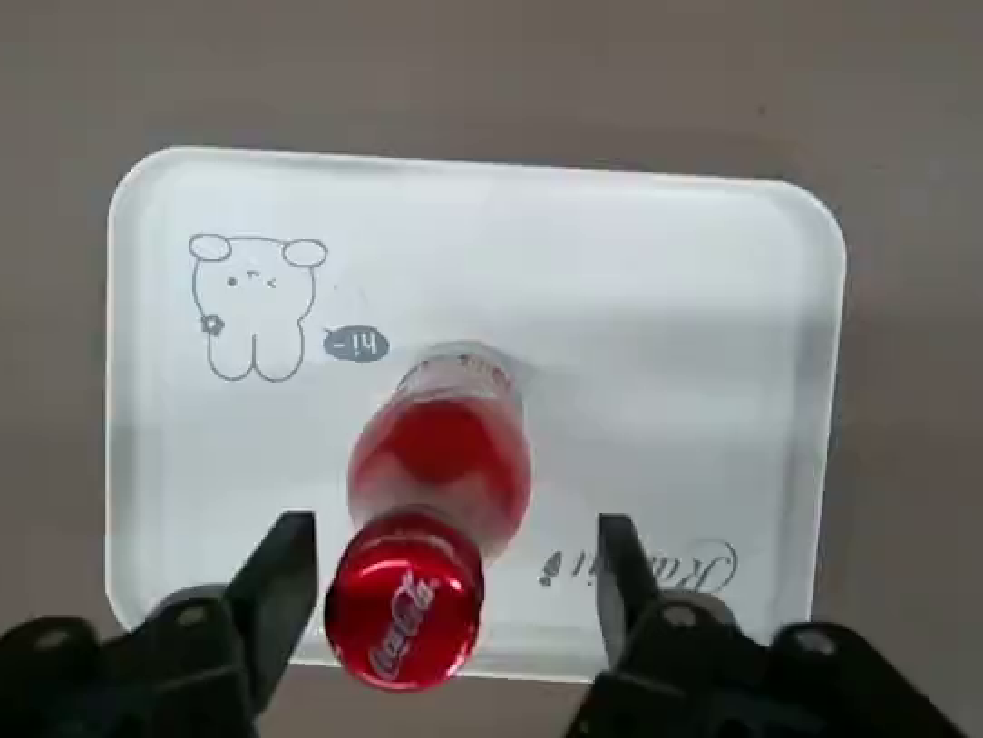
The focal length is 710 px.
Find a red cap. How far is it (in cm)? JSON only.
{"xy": [403, 606], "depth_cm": 12.2}
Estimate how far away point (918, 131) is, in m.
0.29
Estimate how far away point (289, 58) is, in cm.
29.4
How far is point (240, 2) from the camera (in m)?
0.29
